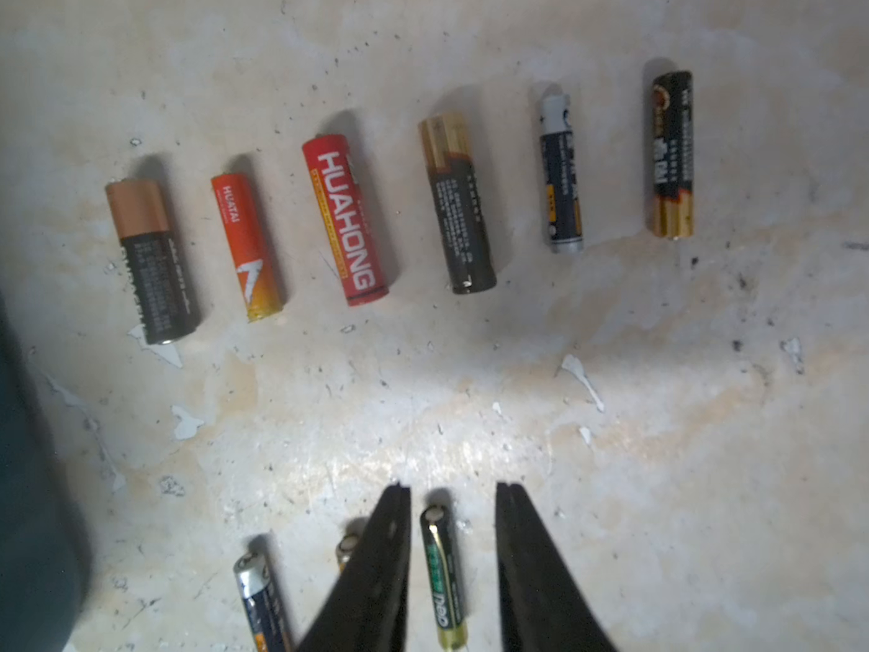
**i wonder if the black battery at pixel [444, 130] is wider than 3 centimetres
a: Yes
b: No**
b

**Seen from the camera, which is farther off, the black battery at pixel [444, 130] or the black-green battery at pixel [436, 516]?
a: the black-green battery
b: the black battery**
a

